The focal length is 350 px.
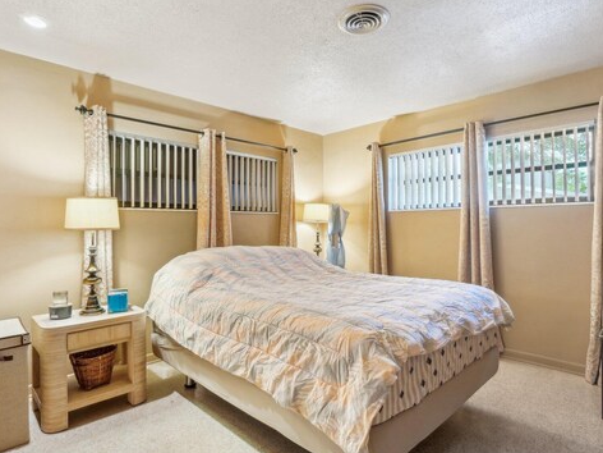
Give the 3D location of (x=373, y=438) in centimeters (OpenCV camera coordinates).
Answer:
(29, 85, 143)

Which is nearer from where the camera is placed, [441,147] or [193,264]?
[193,264]

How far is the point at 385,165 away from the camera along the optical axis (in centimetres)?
433

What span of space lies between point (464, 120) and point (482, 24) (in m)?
1.49

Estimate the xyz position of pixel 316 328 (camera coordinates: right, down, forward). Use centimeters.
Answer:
(7, 47, 165)

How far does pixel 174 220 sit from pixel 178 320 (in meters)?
1.24

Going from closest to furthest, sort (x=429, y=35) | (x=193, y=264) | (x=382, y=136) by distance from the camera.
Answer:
(x=429, y=35)
(x=193, y=264)
(x=382, y=136)

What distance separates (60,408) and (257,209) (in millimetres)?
2545

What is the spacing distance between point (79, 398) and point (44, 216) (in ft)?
4.50

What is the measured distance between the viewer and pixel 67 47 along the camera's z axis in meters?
2.54

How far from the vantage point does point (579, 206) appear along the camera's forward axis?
3017 mm

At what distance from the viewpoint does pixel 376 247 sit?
13.9 ft

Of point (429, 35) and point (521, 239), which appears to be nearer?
point (429, 35)

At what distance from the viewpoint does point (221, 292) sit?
2.37 m

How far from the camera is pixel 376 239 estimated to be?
4258mm

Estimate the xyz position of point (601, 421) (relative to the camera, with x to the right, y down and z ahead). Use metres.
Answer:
(1.90, 1.23, 2.25)

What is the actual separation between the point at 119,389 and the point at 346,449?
1798mm

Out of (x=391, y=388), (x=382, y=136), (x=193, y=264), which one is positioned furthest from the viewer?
(x=382, y=136)

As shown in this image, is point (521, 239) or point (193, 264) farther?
point (521, 239)

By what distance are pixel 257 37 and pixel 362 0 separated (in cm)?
76

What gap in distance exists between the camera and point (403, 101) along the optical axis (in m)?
3.65

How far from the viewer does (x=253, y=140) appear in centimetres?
411

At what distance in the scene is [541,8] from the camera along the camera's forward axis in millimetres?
2069
